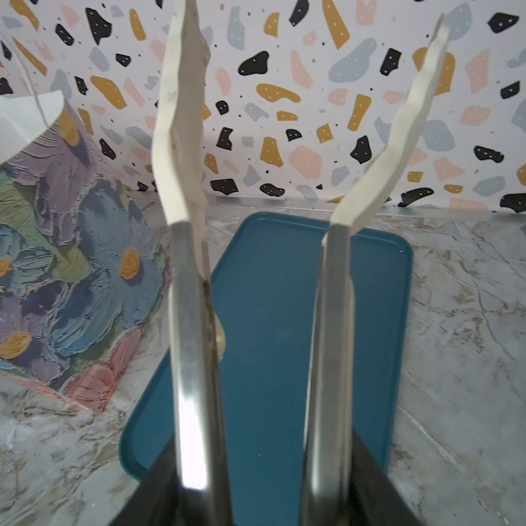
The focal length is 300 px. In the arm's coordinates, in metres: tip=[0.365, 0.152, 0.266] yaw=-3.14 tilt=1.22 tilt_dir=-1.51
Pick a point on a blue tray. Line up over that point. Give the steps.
Blue tray: pixel (267, 269)
Where the gripper would land: (306, 508)
Gap right in the picture: about -0.031 m
Gap up in the picture: about 0.263 m
Picture right, in the arm's axes = (cos(yaw), sin(yaw)) = (cos(-3.14), sin(-3.14)) = (-1.000, -0.002)
Picture up, in the arm's axes = (-sin(yaw), cos(yaw)) = (0.002, -1.000)
Move = gap right * picture right + gap up * picture up = -0.031 * (-1.000, -0.002) + 0.263 * (0.002, -1.000) = (0.032, -0.263) m
Target = tip + move = (0.365, 0.152) + (0.032, -0.263) = (0.397, -0.111) m
Length of the move = sqrt(0.032^2 + (-0.263)^2) = 0.265 m
Lined up to begin with (within 0.02 m)? 0.265 >= 0.02, so no
